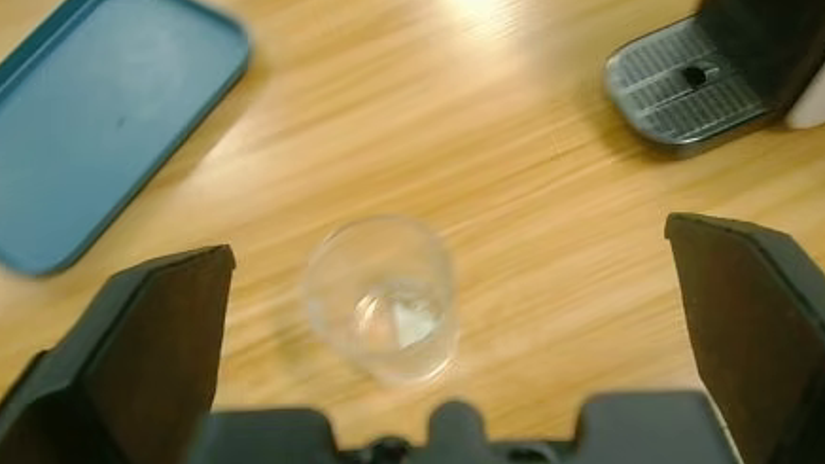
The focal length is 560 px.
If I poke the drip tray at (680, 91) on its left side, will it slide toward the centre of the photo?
no

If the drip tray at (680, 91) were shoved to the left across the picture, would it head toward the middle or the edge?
the middle

